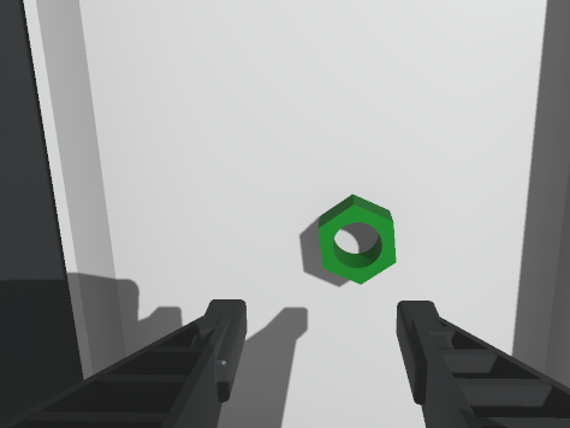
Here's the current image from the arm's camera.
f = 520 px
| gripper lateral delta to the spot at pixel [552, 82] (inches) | right: 3.0 |
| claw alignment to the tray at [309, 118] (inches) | left: 0.2; up: 1.6 |
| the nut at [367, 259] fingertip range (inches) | 2.3 |
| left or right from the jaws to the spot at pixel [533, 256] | right |
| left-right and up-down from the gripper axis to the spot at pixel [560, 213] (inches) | right: 3.4; up: 0.3 |
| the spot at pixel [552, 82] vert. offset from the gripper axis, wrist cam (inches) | up: 2.1 |
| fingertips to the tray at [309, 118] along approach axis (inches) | 2.5 |
